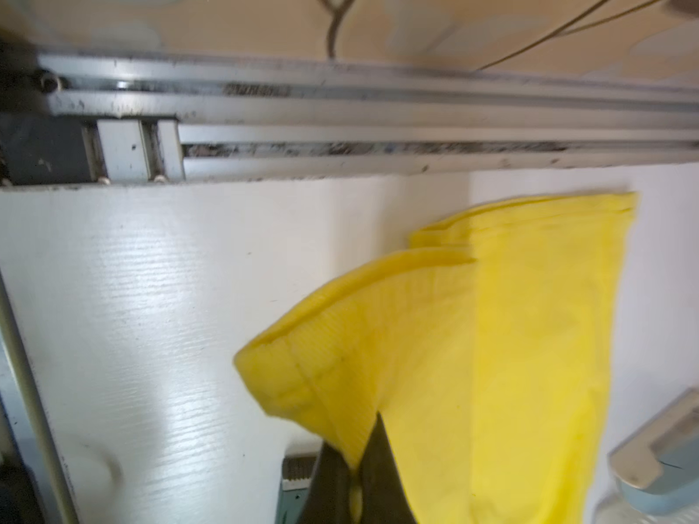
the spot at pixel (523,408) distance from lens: 26 centimetres
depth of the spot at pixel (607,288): 26 centimetres
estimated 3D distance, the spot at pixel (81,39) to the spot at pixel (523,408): 40 centimetres
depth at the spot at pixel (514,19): 17 centimetres
